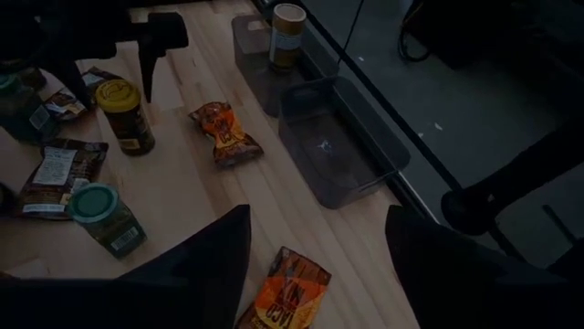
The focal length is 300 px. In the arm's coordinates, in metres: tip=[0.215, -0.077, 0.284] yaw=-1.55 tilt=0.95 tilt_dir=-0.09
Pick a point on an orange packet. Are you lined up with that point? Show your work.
Orange packet: pixel (285, 306)
Going straight down, the gripper lands at: (265, 317)
Offset right in the image ≈ 0.022 m
Offset up in the image ≈ 0.014 m
Image right, in the arm's axes = (cos(yaw), sin(yaw)) = (cos(-1.55), sin(-1.55)) = (0.021, -1.000)
Image up, in the arm's axes = (-sin(yaw), cos(yaw)) = (1.000, 0.021)
Move = offset right × image right + offset up × image up = 0.022 × (0.021, -1.000) + 0.014 × (1.000, 0.021) = (0.014, -0.022) m
New position = tip + move = (0.215, -0.077) + (0.014, -0.022) = (0.229, -0.099) m
Distance to move = √(0.014² + (-0.022)²) = 0.026 m
Lined up (within 0.02 m)? 0.026 ≥ 0.02, so no
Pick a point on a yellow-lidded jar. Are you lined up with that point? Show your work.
Yellow-lidded jar: pixel (116, 92)
Going straight down, the gripper lands at: (265, 317)
Offset right in the image ≈ -0.206 m
Offset up in the image ≈ 0.234 m
Image right, in the arm's axes = (cos(yaw), sin(yaw)) = (cos(-1.55), sin(-1.55)) = (0.021, -1.000)
Image up, in the arm's axes = (-sin(yaw), cos(yaw)) = (1.000, 0.021)
Move = offset right × image right + offset up × image up = -0.206 × (0.021, -1.000) + 0.234 × (1.000, 0.021) = (0.230, 0.211) m
New position = tip + move = (0.215, -0.077) + (0.230, 0.211) = (0.445, 0.134) m
Distance to move = √(0.230² + 0.211²) = 0.312 m
Lined up (within 0.02 m)? 0.312 ≥ 0.02, so no
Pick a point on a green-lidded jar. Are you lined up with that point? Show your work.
Green-lidded jar: pixel (98, 210)
Going straight down, the gripper lands at: (265, 317)
Offset right in the image ≈ -0.173 m
Offset up in the image ≈ 0.078 m
Image right, in the arm's axes = (cos(yaw), sin(yaw)) = (cos(-1.55), sin(-1.55)) = (0.021, -1.000)
Image up, in the arm's axes = (-sin(yaw), cos(yaw)) = (1.000, 0.021)
Move = offset right × image right + offset up × image up = -0.173 × (0.021, -1.000) + 0.078 × (1.000, 0.021) = (0.074, 0.175) m
New position = tip + move = (0.215, -0.077) + (0.074, 0.175) = (0.289, 0.098) m
Distance to move = √(0.074² + 0.175²) = 0.190 m
Lined up (within 0.02 m)? 0.190 ≥ 0.02, so no
